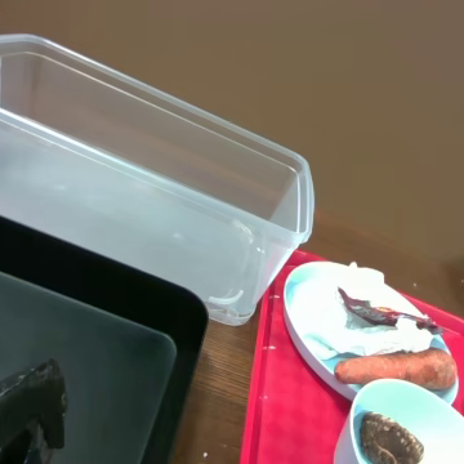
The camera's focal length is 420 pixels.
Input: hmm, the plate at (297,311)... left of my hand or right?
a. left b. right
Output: b
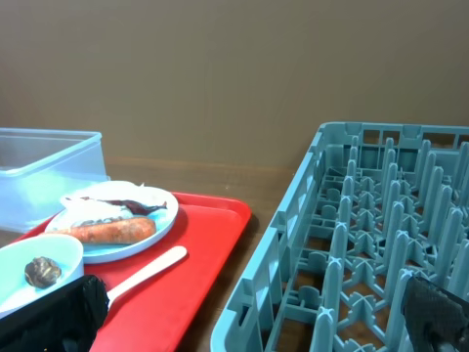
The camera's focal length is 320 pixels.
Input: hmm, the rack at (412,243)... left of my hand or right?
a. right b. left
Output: a
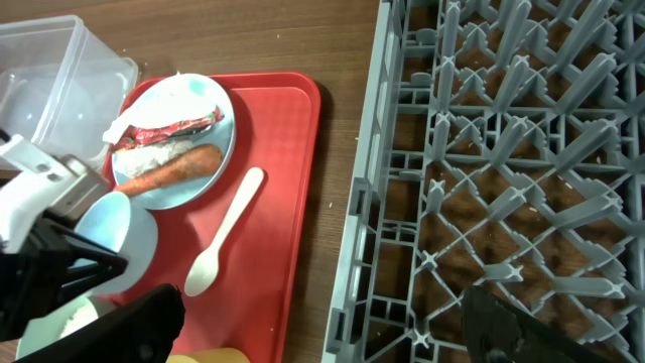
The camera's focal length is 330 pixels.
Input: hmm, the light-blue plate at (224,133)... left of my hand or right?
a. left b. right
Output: a
